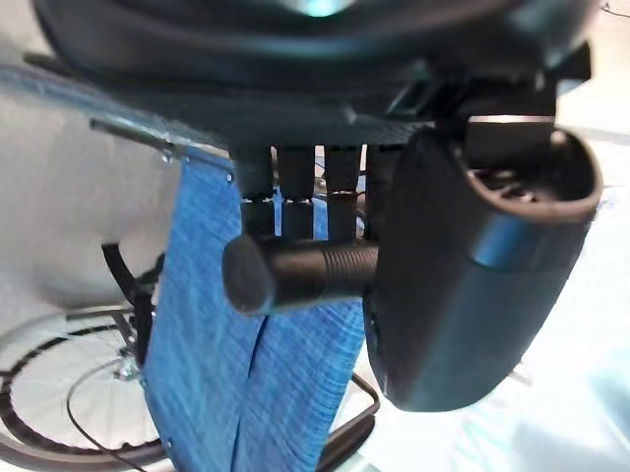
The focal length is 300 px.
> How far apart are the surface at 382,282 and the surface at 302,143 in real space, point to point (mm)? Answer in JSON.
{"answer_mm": 45}
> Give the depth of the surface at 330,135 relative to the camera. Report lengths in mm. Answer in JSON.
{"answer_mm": 78}
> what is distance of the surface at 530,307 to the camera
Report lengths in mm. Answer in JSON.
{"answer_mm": 55}
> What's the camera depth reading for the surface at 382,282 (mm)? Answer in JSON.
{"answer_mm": 73}
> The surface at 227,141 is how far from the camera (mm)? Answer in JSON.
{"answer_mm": 80}
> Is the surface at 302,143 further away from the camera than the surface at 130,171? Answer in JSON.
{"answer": false}
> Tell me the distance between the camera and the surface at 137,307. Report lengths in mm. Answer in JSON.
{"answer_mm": 715}
